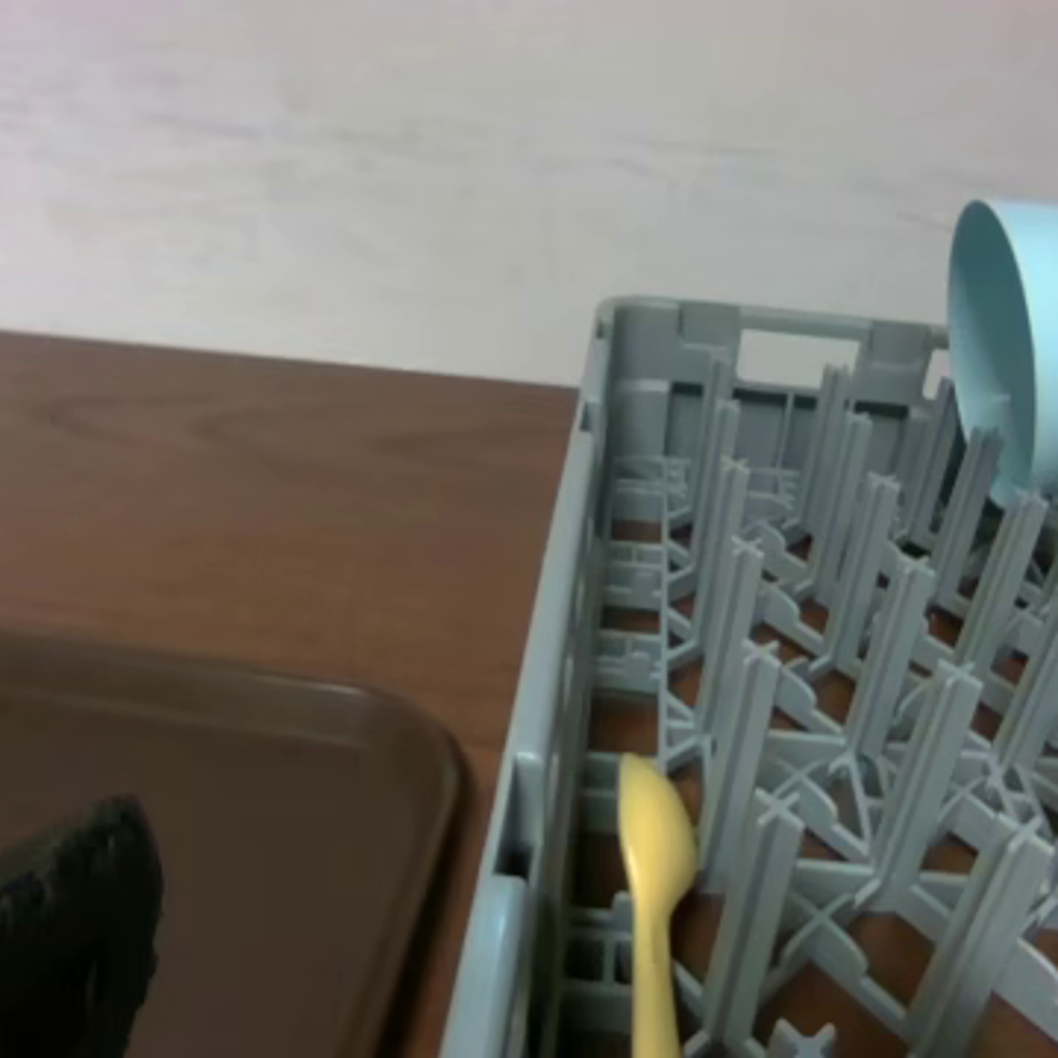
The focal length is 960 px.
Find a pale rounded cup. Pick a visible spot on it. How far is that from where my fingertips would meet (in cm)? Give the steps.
Where the fingertips would meet: pixel (603, 875), depth: about 9.5 cm
Pale rounded cup: pixel (1056, 327), depth: about 31.2 cm
Forward = object depth - fingertip depth = 31.2 - 9.5 = 21.7 cm
Right of the fingertips: about 14.9 cm
Down from the fingertips: about -10.0 cm
Total distance = sqrt(forward^2 + right^2 + down^2) = sqrt(21.7^2 + 14.9^2 + (-10.0)^2) = 28.2 cm
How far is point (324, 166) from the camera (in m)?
0.553
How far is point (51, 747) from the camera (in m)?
0.318
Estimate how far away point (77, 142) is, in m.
0.556
